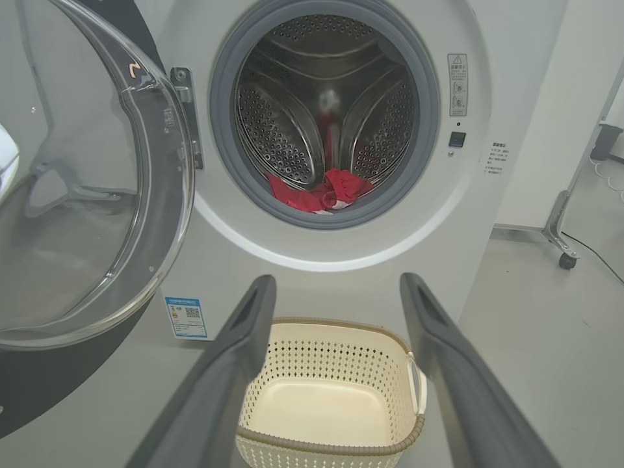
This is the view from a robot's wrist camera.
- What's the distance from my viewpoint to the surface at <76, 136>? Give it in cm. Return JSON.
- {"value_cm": 29.9}
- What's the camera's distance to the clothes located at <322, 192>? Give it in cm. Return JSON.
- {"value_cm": 56.1}
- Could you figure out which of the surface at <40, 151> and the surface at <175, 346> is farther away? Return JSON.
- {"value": "surface at <175, 346>"}
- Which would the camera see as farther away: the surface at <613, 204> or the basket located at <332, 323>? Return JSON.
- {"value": "surface at <613, 204>"}
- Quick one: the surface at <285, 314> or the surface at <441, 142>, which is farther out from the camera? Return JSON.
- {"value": "surface at <285, 314>"}
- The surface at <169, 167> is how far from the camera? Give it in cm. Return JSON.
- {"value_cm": 36.0}
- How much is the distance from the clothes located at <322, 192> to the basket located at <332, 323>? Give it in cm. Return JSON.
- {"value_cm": 23.3}
